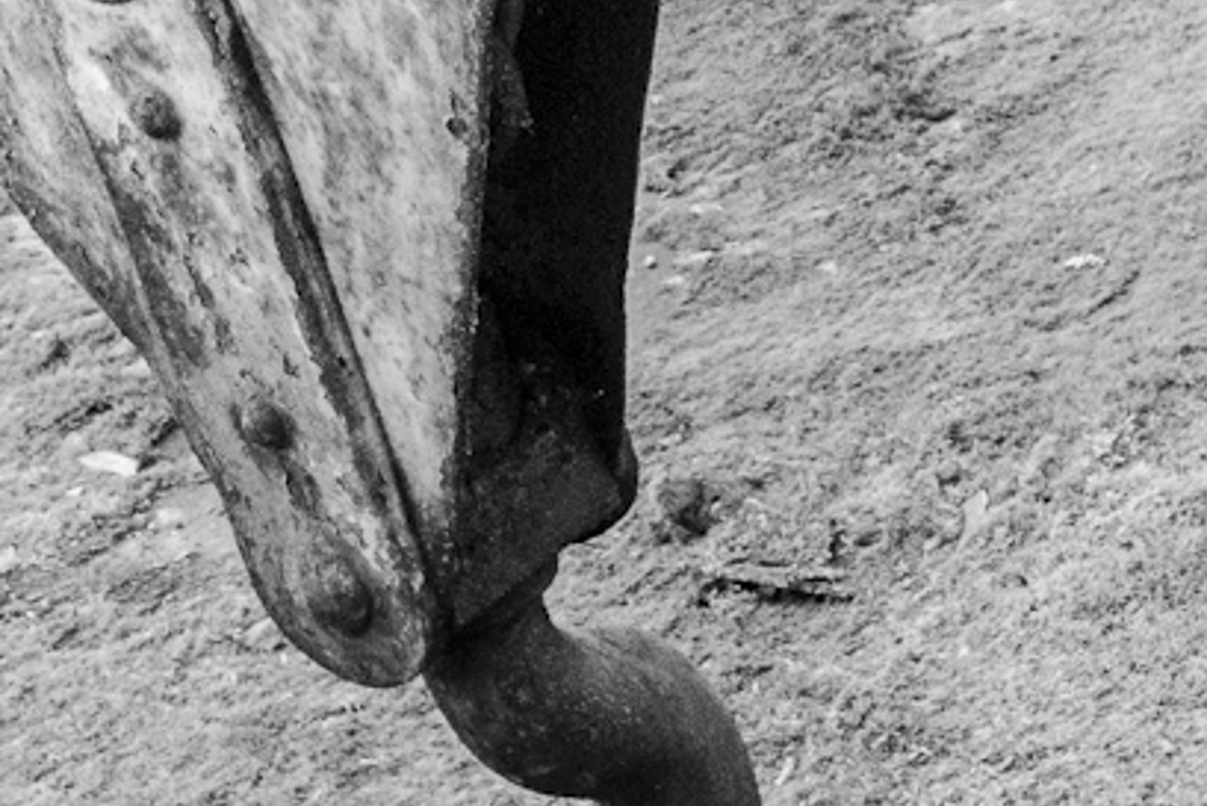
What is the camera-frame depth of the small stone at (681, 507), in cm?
340.2
